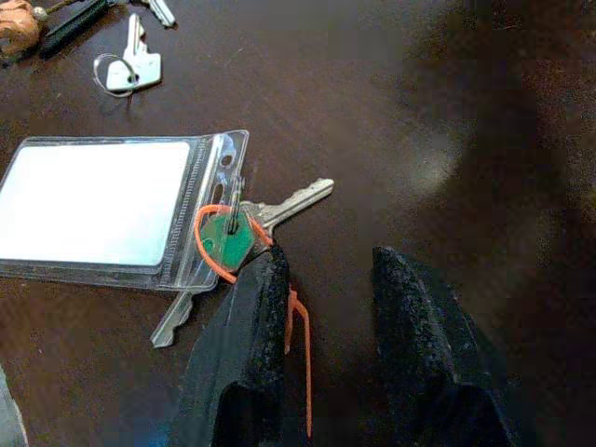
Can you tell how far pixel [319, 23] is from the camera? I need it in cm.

17.1 cm

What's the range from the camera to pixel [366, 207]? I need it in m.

0.127 m

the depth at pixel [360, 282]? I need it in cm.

11.6 cm

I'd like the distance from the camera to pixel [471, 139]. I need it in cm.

13.2 cm

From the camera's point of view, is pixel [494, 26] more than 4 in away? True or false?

True

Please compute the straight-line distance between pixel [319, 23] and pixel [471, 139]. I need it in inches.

3.6 in

